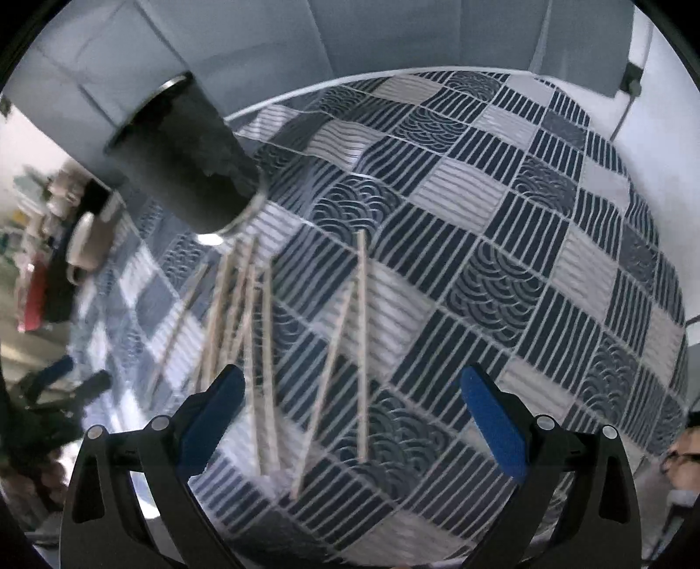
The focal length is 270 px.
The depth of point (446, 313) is 0.20 m.
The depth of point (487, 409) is 0.08 m.
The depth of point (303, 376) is 0.21 m.
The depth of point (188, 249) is 0.28 m.
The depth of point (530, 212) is 0.21 m.
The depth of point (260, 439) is 0.20 m.
